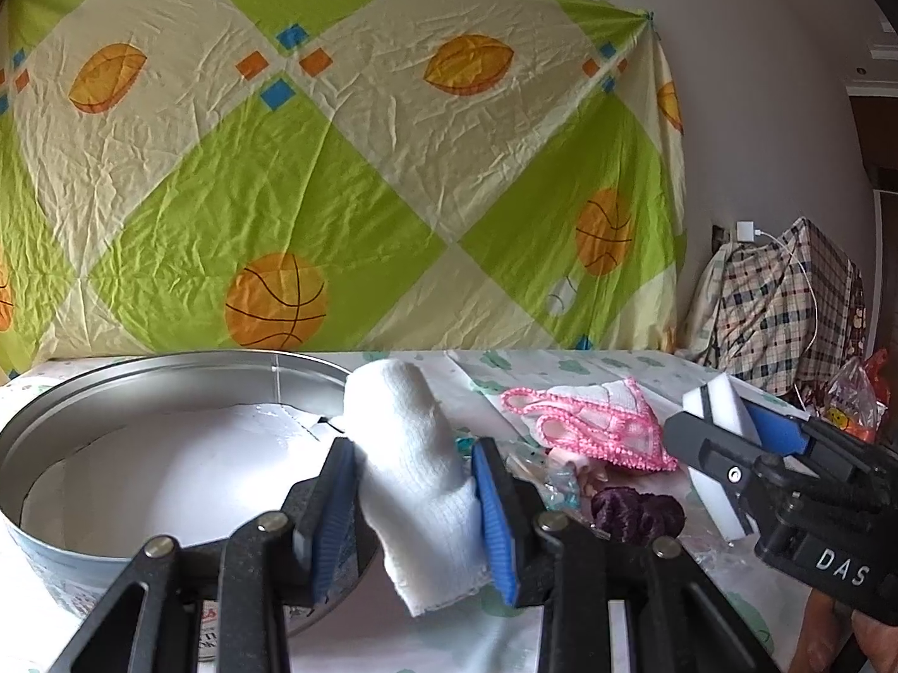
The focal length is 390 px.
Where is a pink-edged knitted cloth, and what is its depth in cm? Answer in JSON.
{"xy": [608, 422], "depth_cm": 23.2}
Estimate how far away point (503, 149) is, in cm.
51.7
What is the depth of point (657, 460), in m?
0.213
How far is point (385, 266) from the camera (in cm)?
53.2
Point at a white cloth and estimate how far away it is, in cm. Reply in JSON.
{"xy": [418, 496], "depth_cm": 10.1}
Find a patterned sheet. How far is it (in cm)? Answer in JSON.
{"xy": [454, 672], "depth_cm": 11.9}
